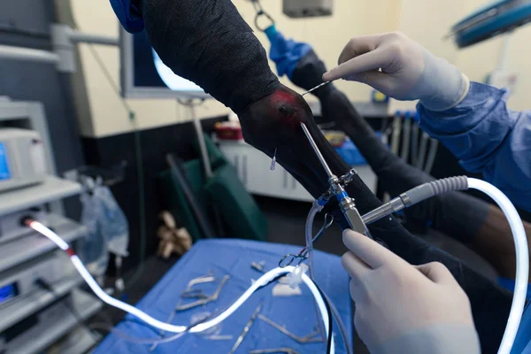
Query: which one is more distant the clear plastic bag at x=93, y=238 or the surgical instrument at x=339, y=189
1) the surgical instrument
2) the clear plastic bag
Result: 2) the clear plastic bag
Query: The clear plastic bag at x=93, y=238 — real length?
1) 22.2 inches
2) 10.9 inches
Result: 2) 10.9 inches
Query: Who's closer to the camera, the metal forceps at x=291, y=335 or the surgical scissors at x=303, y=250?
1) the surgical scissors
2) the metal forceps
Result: 1) the surgical scissors
